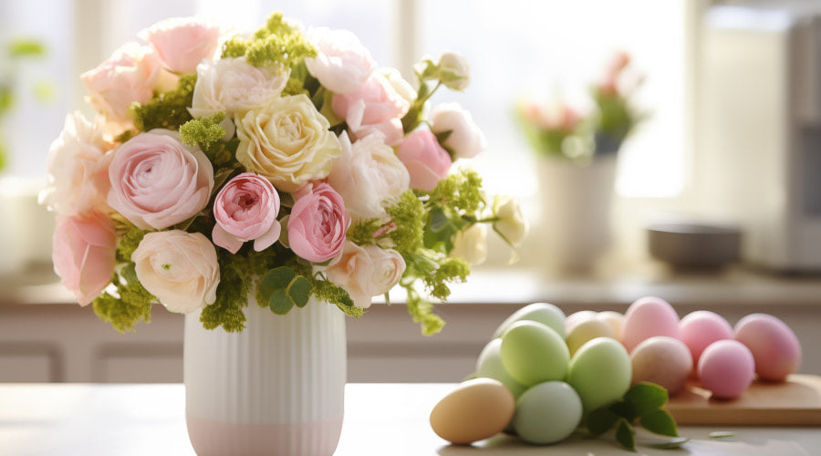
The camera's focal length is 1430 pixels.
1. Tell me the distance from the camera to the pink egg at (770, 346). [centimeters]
107.3
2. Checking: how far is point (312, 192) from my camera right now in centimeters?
85.1
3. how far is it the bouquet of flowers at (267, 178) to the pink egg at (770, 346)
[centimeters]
43.4
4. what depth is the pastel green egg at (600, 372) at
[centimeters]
96.9
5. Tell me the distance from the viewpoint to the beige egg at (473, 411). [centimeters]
95.0
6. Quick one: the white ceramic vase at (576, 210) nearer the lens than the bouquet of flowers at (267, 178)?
no
